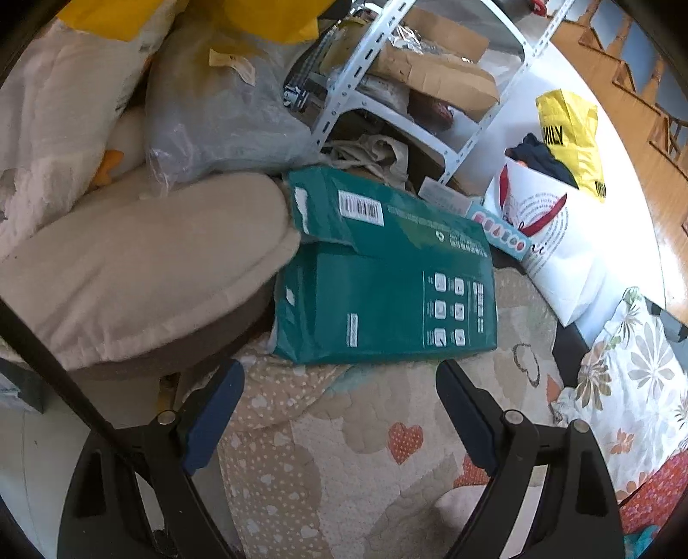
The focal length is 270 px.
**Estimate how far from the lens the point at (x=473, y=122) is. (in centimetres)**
57 centimetres

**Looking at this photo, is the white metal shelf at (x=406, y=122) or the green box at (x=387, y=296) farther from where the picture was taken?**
the white metal shelf

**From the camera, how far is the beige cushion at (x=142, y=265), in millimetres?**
130 millimetres

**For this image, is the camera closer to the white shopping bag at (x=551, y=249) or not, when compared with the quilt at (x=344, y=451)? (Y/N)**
N

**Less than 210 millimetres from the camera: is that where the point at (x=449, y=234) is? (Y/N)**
N

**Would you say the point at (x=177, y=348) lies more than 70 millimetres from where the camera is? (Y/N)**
Y

